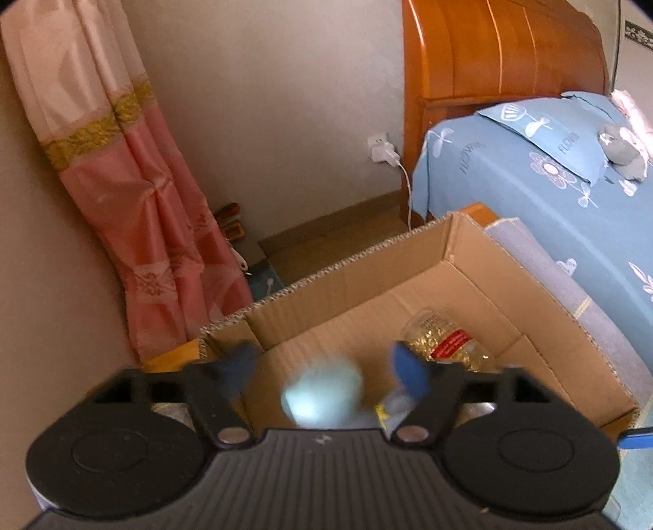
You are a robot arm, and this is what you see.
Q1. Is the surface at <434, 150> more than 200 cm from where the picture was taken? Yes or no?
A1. No.

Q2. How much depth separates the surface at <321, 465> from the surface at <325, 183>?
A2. About 95.9 cm.

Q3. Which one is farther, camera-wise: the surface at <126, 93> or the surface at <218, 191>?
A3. The surface at <218, 191>.

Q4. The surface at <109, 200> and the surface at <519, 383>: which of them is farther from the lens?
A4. The surface at <109, 200>.

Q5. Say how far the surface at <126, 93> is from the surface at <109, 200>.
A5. About 19.1 cm.

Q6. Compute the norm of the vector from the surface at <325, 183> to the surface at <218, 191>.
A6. About 36.6 cm.

